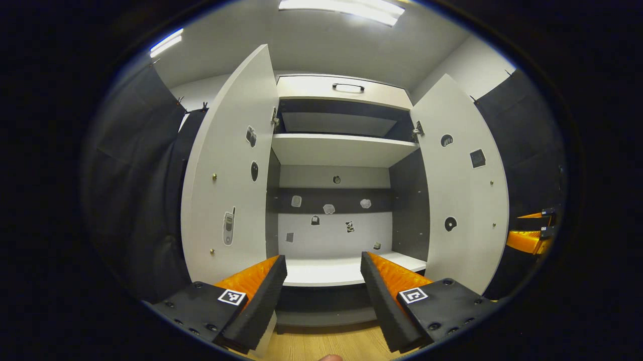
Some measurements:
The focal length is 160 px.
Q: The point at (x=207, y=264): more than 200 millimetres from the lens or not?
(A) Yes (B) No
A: (B)
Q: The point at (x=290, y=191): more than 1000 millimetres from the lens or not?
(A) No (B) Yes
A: (A)
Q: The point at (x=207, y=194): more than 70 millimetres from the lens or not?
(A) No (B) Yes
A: (B)
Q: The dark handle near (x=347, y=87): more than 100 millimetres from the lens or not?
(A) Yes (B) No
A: (A)
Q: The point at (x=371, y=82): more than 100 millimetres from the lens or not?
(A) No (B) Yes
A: (B)
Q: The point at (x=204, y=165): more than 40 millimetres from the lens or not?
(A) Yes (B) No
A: (A)
